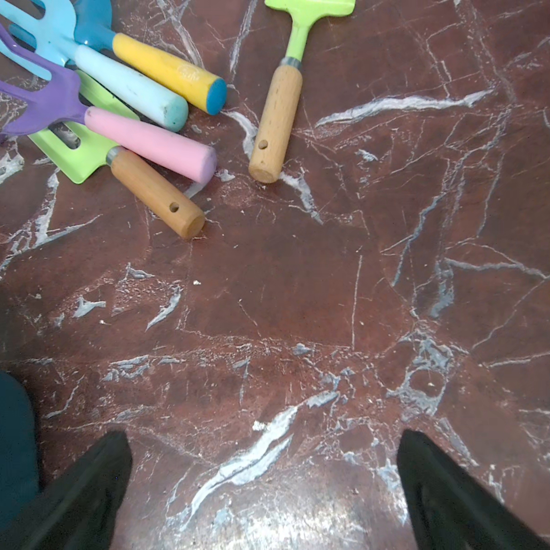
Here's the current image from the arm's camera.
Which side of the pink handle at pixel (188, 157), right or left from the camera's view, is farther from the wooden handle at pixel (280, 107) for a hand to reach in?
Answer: left
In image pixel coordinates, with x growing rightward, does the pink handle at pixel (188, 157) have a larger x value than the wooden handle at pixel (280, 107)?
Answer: no
